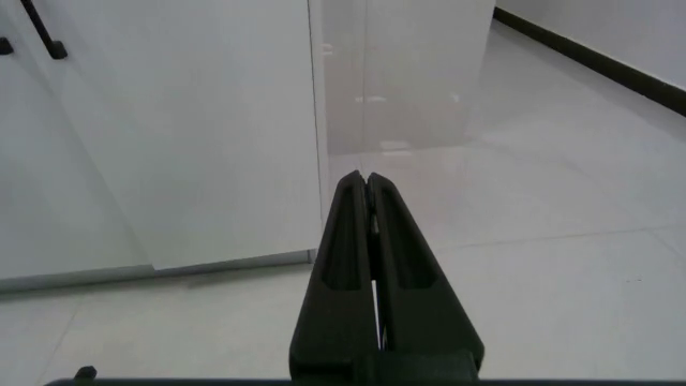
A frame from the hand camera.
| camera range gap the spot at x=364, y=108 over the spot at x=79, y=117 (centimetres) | 70.0 |
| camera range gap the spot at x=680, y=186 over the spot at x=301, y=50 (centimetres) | 54.9 |
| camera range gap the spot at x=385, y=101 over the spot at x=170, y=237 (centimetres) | 51.7 |
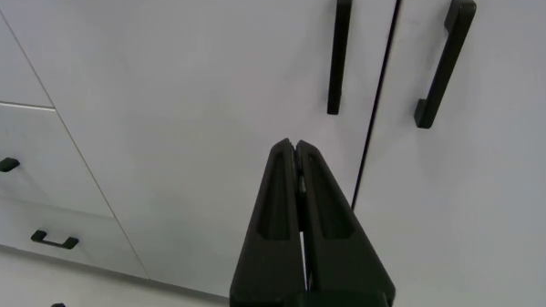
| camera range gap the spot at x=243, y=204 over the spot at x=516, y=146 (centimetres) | 14.7 |
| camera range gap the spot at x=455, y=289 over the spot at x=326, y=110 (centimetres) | 14.5 |
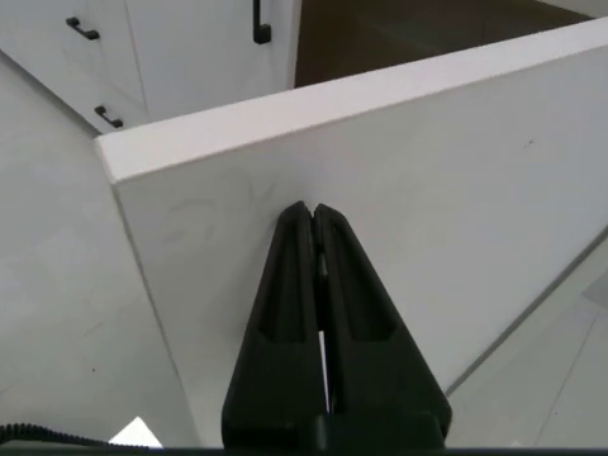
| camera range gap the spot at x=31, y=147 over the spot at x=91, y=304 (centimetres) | 27.2 |
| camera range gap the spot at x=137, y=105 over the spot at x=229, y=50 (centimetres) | 31.5 |
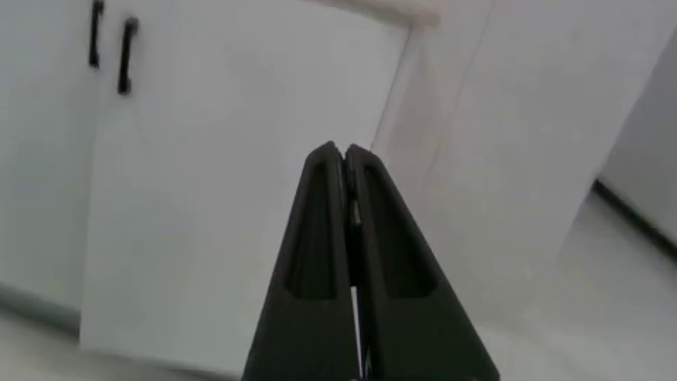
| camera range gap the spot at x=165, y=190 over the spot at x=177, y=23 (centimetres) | 9.9 |
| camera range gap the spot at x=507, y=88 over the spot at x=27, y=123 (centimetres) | 46.0 |
